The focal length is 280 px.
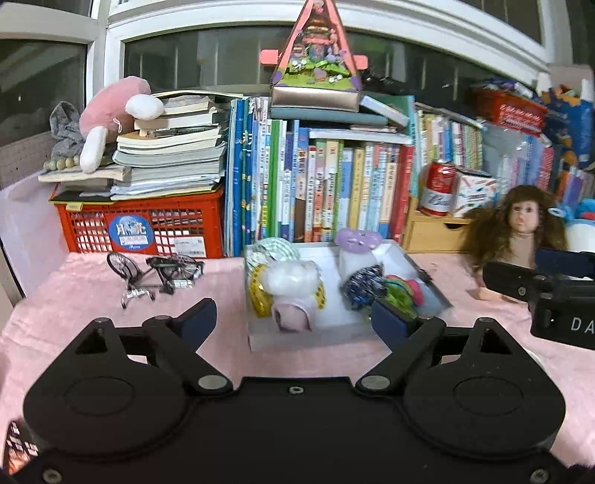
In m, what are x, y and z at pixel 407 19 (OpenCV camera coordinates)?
(0.283, -0.541, 0.502)

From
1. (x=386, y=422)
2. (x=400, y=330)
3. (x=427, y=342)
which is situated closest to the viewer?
(x=386, y=422)

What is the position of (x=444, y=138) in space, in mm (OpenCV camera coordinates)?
(332, -214, 531)

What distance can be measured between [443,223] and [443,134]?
0.200m

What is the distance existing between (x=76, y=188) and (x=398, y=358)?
2.009 feet

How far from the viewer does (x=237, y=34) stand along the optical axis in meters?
0.582

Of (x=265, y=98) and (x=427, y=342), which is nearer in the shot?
(x=427, y=342)

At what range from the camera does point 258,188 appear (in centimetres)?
48.6

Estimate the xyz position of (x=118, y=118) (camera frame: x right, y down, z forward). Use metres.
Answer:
(-0.313, -0.203, 0.386)

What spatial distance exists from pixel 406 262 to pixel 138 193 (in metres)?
0.496

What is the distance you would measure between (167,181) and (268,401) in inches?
17.50

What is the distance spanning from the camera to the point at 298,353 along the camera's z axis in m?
0.328

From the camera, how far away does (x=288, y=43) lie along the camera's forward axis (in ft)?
1.484

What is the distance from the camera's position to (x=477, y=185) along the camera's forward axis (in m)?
0.518

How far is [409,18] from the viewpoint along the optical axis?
1.641 ft

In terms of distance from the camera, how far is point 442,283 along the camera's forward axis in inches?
18.42

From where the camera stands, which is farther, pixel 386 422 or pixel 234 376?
pixel 234 376

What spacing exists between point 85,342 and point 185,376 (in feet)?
0.142

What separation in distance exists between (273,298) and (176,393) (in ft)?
0.961

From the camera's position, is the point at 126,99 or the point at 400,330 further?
the point at 126,99

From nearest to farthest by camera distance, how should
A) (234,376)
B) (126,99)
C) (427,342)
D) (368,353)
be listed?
(427,342), (234,376), (368,353), (126,99)

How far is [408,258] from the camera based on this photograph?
0.487 meters

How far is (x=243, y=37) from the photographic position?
59.1 centimetres
